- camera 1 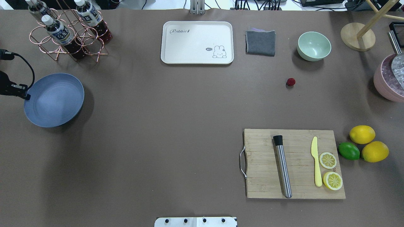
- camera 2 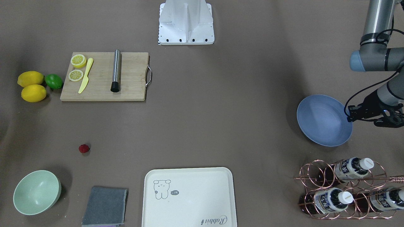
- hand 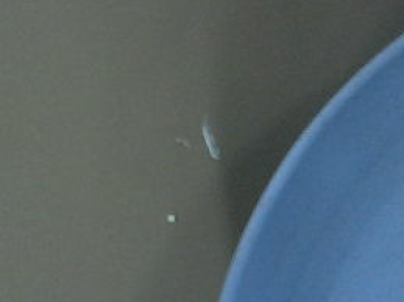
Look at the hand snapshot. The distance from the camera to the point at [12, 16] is 6.7 inches.
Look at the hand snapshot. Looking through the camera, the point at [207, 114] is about 6.9 inches away.
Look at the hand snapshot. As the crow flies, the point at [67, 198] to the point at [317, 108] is 2.5 inches.
